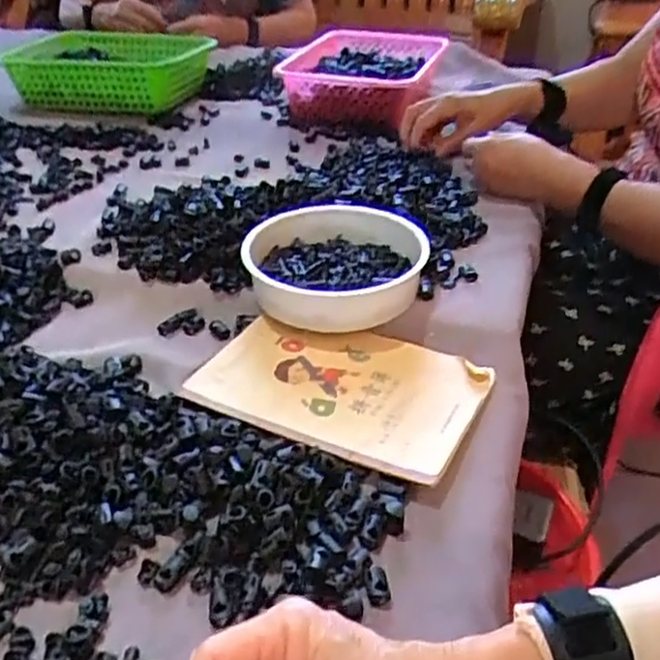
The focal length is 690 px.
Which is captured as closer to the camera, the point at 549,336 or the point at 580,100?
the point at 549,336

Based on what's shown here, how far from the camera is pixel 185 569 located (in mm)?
403

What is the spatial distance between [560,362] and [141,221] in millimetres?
492

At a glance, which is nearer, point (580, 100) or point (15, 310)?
point (15, 310)

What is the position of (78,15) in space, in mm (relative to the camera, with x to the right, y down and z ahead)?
(-511, -640, 1395)

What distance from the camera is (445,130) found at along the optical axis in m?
0.915

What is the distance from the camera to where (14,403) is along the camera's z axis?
47.2 centimetres

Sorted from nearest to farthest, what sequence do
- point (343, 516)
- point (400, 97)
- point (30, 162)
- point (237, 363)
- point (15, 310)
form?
point (343, 516)
point (237, 363)
point (15, 310)
point (30, 162)
point (400, 97)

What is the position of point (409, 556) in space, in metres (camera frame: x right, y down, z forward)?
(0.049, 0.139, 0.419)

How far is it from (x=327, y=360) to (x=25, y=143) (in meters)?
0.638

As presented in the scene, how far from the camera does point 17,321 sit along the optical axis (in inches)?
24.05

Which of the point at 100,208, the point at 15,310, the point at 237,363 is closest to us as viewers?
the point at 237,363

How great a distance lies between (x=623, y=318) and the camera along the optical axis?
0.782m

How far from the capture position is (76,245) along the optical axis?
0.692 meters

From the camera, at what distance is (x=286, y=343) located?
22.92 inches

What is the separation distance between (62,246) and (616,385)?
62.5cm

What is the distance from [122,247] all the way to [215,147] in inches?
12.32

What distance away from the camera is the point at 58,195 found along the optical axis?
0.806m

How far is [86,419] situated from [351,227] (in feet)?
1.058

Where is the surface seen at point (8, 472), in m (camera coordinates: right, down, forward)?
(-0.207, 0.092, 0.442)

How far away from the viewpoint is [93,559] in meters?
0.403

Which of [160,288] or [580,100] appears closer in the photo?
[160,288]

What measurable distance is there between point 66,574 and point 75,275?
13.51 inches
